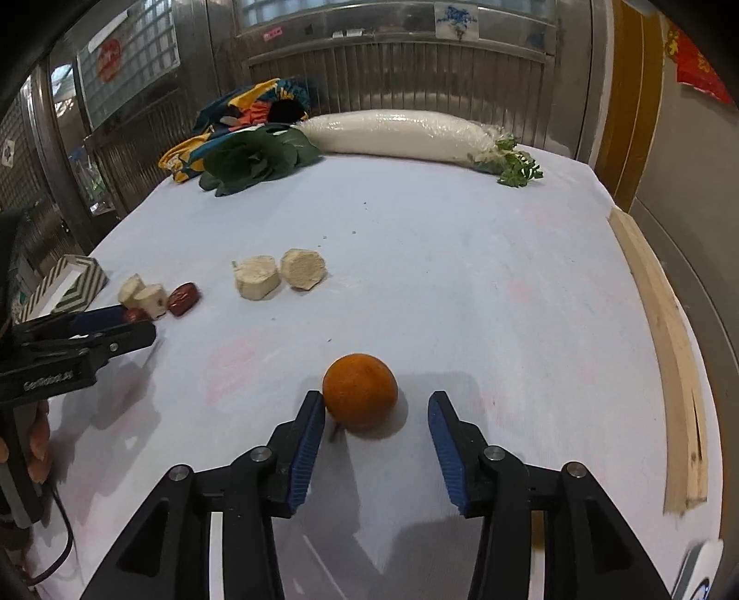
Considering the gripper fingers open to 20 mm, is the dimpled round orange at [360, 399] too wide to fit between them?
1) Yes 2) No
1
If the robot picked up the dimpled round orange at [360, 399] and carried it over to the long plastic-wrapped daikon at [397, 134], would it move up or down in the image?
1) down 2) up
2
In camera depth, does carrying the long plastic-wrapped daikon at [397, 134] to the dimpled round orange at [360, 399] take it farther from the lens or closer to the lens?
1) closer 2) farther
1
